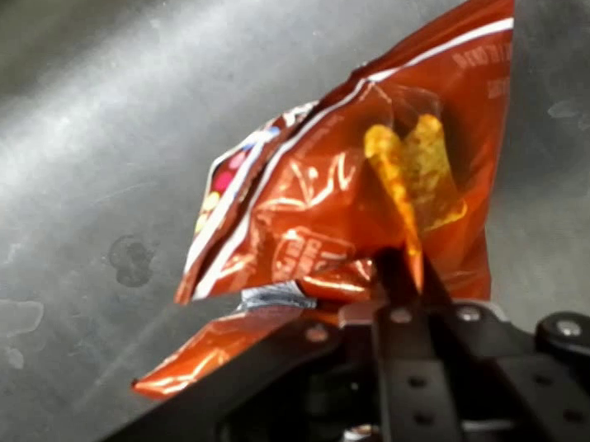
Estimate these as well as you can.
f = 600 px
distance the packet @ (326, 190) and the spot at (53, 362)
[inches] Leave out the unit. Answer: 7.8
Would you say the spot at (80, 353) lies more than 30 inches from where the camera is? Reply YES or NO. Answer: NO
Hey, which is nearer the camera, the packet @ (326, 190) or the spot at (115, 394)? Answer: packet @ (326, 190)
